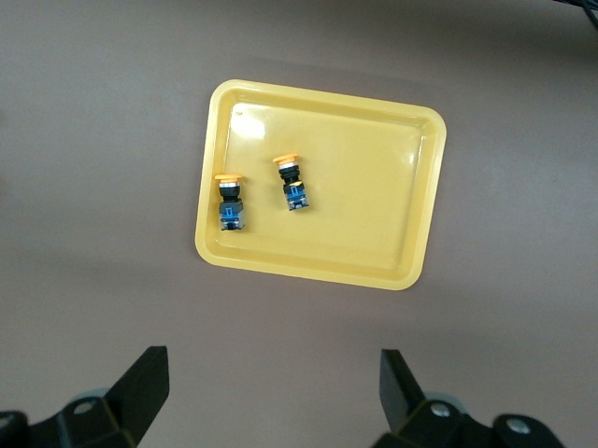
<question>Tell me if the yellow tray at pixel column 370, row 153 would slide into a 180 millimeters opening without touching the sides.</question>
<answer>No</answer>
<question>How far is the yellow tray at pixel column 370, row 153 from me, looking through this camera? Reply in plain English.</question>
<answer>537 millimeters or so.</answer>
